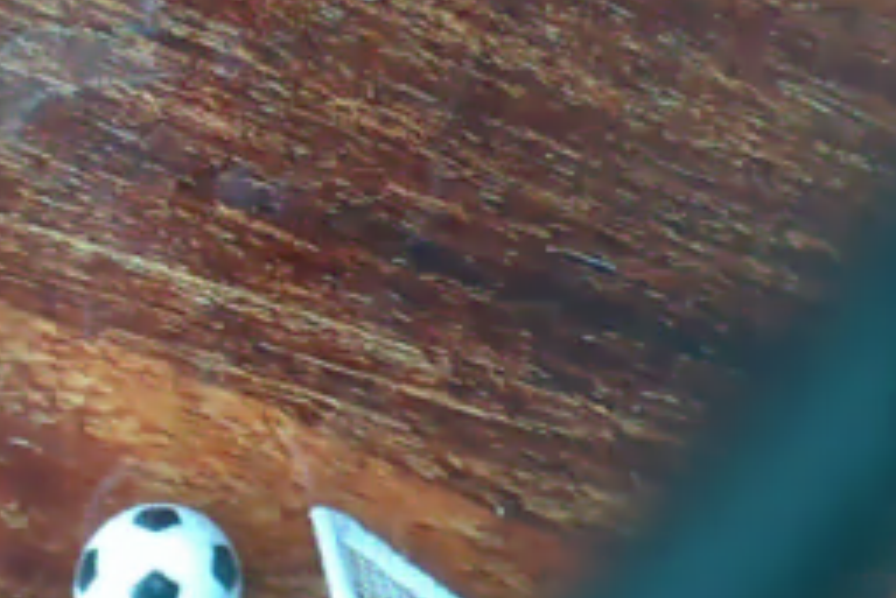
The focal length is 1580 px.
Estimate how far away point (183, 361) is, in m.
0.357
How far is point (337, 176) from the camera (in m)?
0.353
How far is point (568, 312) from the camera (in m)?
0.364
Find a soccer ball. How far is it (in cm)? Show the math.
Position in the image: (162, 571)
Edge pixels: (75, 587), (239, 587)
Size in the image = 239 - 75 = 164 px
Physical size ≈ 3.5 cm
Distance = focal length · physical size / size in the image = 1580 · 3.5 / 164 = 33.7 cm
